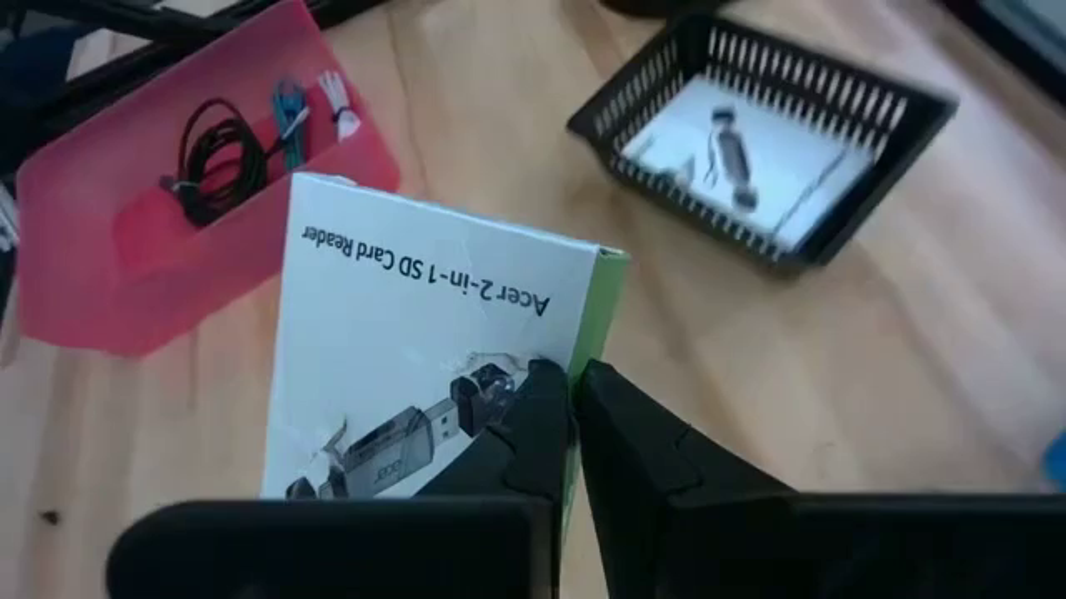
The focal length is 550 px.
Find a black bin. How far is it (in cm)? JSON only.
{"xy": [875, 110], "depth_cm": 27.7}
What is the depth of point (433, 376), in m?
0.115
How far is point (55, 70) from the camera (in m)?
0.586
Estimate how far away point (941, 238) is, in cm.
27.6
